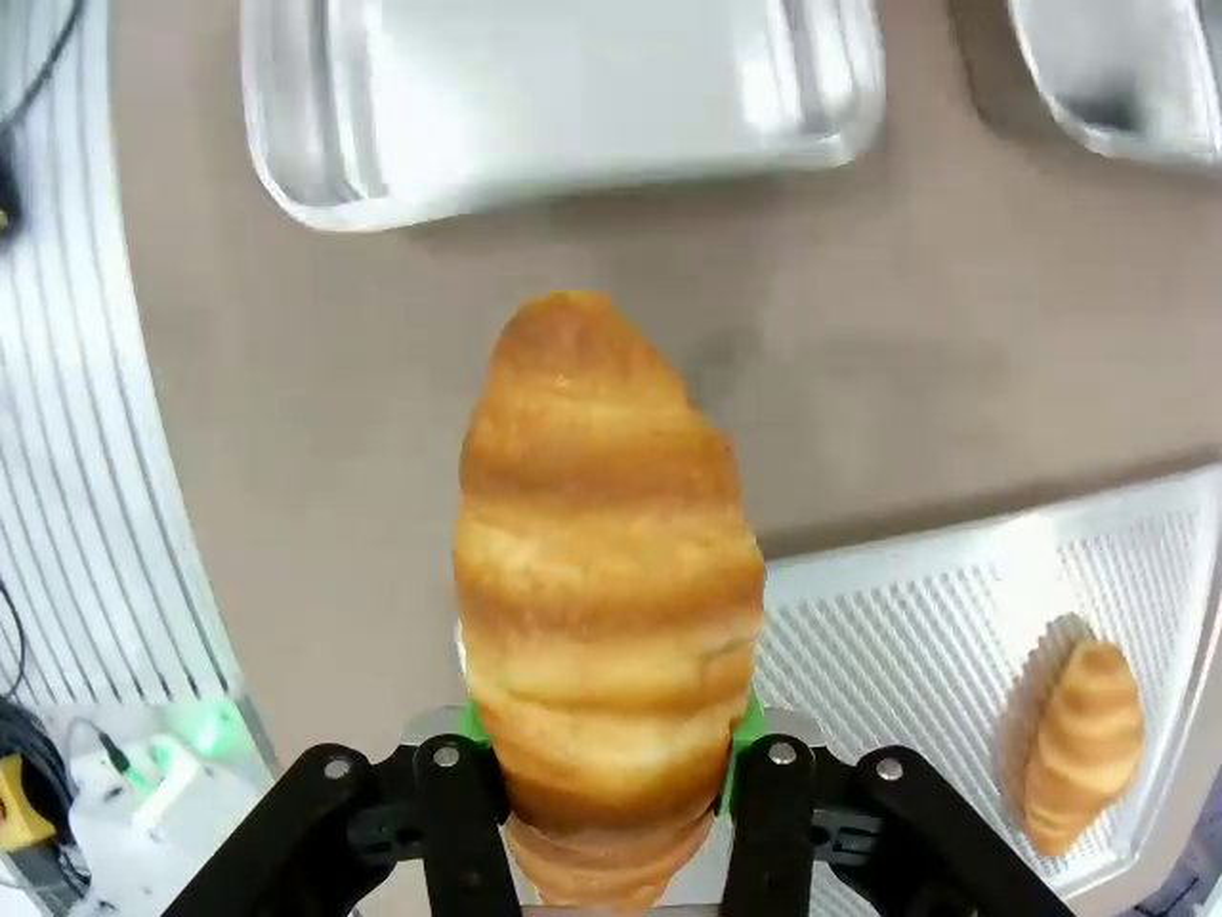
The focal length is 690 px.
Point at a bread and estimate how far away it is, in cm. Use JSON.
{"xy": [608, 564], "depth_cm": 9.8}
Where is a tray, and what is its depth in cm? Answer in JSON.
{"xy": [396, 113], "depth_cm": 21.4}
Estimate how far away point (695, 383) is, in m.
0.25
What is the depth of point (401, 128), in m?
0.22
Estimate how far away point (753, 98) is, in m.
0.22
